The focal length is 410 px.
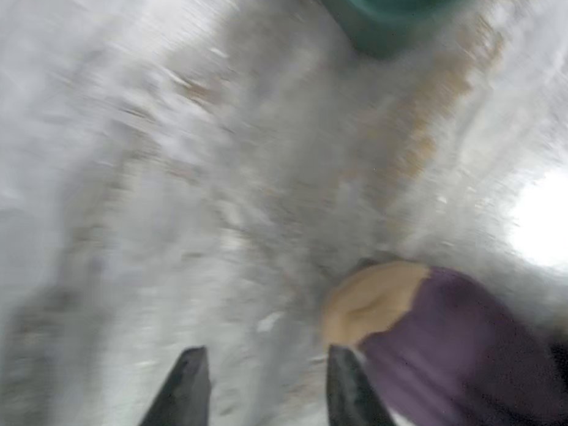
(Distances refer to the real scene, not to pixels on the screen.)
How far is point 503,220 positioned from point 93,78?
10.80 inches

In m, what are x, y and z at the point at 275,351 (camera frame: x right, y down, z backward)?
(-0.006, 0.075, -0.262)

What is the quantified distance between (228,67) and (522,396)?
238 millimetres

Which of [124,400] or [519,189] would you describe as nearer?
[519,189]

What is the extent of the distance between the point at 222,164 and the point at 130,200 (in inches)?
2.63

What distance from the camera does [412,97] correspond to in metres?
0.244

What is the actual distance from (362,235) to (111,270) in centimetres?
16.4

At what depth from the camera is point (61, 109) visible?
0.278 meters

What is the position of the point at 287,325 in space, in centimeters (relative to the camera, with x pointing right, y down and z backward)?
(0.2, 6.1, -26.0)

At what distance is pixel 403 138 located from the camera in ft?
0.809

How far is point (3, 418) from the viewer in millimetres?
291

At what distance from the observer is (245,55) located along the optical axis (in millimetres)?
258

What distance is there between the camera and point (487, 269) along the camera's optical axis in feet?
0.798

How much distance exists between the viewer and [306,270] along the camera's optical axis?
0.258 metres

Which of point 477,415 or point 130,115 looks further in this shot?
point 130,115

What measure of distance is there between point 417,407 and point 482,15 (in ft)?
0.702

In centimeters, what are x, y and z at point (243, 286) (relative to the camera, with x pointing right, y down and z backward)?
(-2.6, 4.0, -26.4)

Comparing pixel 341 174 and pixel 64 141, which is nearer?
pixel 341 174

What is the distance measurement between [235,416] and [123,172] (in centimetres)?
15.8

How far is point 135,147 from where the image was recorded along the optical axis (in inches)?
10.66

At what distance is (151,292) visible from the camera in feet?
0.894
